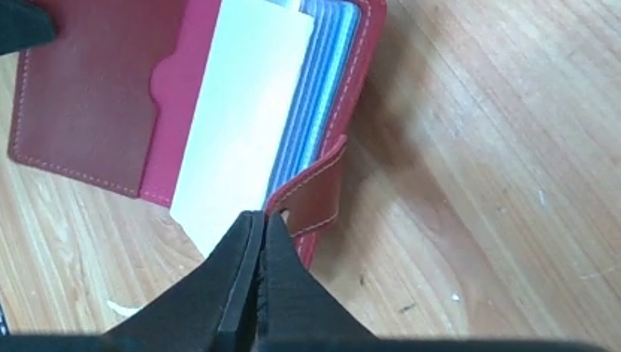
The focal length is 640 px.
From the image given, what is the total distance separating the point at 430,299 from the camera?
0.666 feet

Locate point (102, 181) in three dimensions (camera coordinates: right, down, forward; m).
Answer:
(-0.085, 0.002, 0.258)

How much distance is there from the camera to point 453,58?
0.20 m

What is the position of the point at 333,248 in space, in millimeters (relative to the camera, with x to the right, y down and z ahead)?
(8, 25, 224)

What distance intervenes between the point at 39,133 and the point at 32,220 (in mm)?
112

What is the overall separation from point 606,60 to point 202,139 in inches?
5.31

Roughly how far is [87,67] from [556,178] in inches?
6.63

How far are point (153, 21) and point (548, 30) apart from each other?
133 mm

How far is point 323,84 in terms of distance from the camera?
196 mm

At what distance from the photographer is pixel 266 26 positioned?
0.667 ft

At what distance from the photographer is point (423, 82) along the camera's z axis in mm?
202

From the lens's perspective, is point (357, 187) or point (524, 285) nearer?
point (524, 285)

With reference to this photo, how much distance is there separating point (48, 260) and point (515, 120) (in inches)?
10.15

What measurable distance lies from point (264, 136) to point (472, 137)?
0.216 feet

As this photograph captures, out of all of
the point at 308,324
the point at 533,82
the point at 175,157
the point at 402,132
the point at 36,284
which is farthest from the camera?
the point at 36,284

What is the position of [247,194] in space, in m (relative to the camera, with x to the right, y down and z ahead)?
(-0.022, 0.006, 0.221)

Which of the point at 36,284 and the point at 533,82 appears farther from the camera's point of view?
the point at 36,284

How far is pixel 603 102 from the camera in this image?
17.0cm

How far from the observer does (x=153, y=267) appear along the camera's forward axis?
0.938 feet

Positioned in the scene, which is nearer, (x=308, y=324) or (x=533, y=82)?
(x=308, y=324)

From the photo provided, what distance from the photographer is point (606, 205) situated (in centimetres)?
17.1

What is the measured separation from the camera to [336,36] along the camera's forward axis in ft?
0.62

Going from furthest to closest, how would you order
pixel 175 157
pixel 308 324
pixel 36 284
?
pixel 36 284 → pixel 175 157 → pixel 308 324
